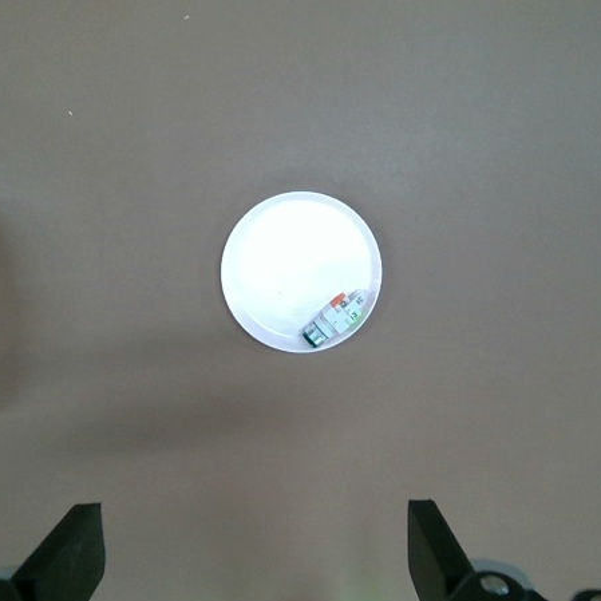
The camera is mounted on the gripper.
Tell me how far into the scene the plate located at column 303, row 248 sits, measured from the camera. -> Approx. 60.2 centimeters
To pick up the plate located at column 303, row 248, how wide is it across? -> Approx. 18.4 centimeters
